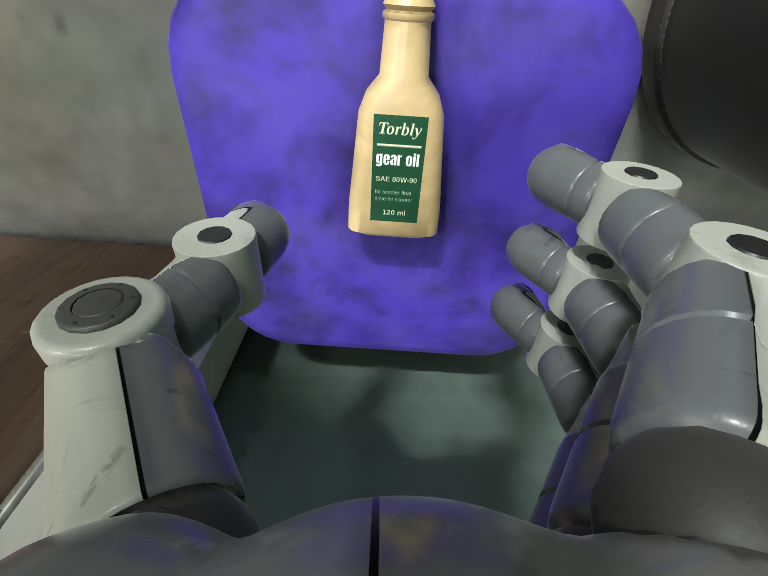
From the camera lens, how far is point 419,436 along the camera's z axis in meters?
0.382

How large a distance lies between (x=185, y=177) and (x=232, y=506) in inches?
15.60

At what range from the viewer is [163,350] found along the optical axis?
89mm

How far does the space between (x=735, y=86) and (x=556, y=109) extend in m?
0.110

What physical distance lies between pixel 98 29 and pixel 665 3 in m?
0.430

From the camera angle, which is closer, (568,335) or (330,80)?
(568,335)

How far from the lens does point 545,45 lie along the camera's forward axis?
0.657ft

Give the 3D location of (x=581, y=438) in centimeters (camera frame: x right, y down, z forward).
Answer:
(4.4, 3.3, 8.7)

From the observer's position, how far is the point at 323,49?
0.206m

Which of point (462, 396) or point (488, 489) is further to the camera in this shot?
point (462, 396)

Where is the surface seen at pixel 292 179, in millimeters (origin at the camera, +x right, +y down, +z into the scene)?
(-58, -69, 250)

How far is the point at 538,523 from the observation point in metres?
0.098

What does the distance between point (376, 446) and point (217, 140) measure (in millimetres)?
289

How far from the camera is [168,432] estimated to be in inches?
2.81

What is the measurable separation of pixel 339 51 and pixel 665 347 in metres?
0.208

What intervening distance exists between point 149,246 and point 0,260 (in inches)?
5.34

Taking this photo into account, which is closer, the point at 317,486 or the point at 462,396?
the point at 317,486

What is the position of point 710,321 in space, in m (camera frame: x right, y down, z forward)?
(0.051, 0.005, 0.061)

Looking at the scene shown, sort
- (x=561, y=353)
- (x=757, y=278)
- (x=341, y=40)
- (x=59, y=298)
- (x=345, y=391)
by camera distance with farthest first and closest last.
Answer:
(x=345, y=391)
(x=341, y=40)
(x=561, y=353)
(x=59, y=298)
(x=757, y=278)

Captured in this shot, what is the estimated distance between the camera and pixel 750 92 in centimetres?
21.8

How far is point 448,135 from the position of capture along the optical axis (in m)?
0.230

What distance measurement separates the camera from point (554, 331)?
0.148 meters

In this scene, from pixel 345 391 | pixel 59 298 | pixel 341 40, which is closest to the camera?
pixel 59 298
